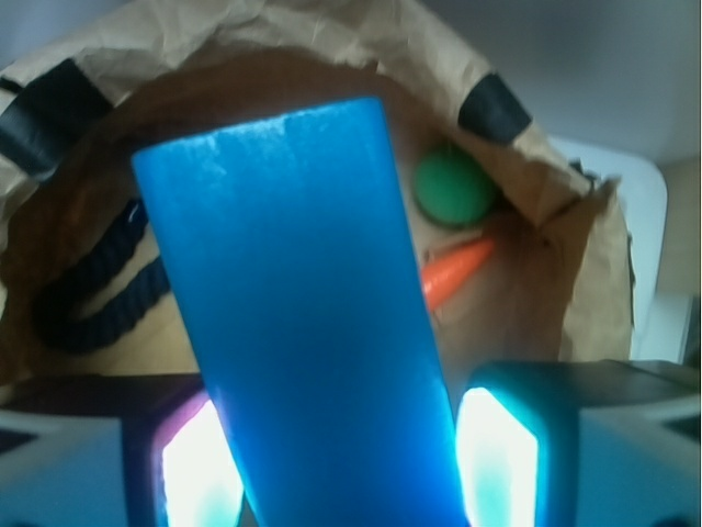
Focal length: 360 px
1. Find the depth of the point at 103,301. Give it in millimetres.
I'd say 194 millimetres.
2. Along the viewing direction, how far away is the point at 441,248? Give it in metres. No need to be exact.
0.21 metres from the camera.
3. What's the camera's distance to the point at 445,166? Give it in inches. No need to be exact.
About 7 inches from the camera.
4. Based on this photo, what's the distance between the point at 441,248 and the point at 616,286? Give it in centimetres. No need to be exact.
Roughly 11 centimetres in a straight line.
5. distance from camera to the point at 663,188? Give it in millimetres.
It's roughly 215 millimetres from the lens.
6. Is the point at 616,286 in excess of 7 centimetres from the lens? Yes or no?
yes
